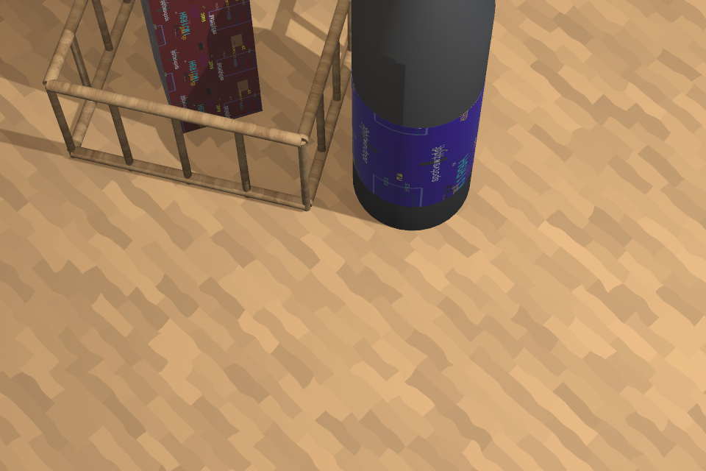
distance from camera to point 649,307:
109.5 centimeters
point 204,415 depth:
106.2 centimeters
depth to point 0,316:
109.4 centimeters
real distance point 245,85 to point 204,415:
24.4 centimeters
